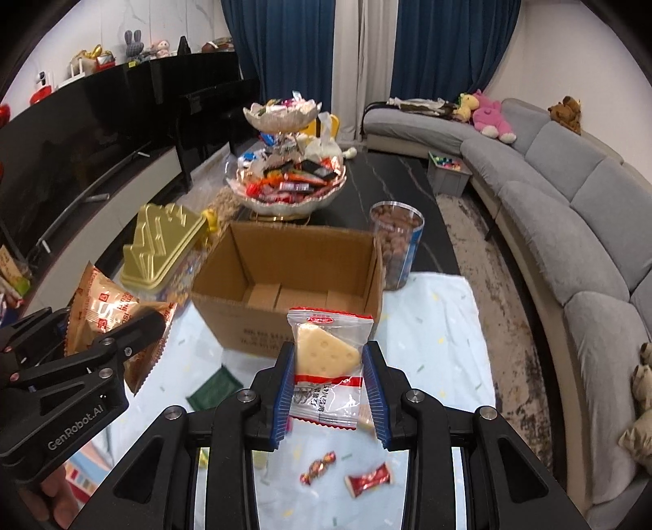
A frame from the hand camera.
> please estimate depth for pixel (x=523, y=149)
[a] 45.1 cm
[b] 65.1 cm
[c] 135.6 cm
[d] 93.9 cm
c
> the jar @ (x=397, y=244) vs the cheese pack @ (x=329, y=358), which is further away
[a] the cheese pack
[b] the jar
b
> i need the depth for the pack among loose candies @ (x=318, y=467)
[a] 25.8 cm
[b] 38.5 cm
a
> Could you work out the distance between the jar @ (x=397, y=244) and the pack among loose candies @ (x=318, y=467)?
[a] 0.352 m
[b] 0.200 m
a
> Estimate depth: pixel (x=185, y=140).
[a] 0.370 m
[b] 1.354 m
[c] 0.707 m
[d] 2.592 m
b
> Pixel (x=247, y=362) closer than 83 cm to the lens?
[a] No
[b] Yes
b
